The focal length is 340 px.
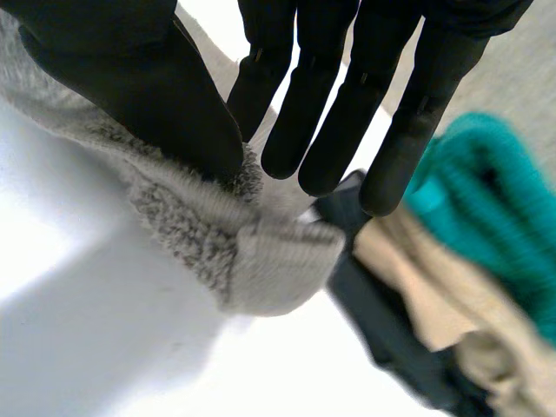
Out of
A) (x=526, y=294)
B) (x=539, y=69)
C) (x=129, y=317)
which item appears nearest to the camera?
(x=129, y=317)

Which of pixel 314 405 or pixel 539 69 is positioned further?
pixel 539 69

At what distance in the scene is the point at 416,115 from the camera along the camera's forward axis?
117mm

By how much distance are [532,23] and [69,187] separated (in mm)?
645

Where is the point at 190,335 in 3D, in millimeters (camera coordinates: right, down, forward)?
(-51, 78, 205)

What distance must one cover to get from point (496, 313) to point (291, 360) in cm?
14.9

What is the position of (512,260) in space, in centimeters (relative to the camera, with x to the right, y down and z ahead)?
(16.0, 3.7, 22.7)

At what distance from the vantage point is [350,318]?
0.958 ft

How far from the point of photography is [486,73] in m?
0.558

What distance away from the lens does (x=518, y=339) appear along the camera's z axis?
23.7cm

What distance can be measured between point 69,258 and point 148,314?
0.177ft

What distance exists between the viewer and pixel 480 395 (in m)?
0.283

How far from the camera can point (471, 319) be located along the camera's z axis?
0.815 ft

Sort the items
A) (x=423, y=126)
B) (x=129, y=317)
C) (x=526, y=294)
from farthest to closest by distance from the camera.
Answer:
(x=526, y=294) > (x=129, y=317) > (x=423, y=126)

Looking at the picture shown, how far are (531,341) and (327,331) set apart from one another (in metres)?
0.141

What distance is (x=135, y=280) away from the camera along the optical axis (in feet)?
0.667

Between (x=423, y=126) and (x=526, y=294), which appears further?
(x=526, y=294)

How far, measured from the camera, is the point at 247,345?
224 millimetres

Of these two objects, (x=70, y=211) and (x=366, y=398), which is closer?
(x=70, y=211)

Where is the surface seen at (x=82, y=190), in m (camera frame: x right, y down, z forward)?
(-0.120, -0.009, 0.212)

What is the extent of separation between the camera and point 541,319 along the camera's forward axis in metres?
0.232

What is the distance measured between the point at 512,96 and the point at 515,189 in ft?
1.478

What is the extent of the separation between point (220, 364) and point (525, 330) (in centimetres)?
21.0
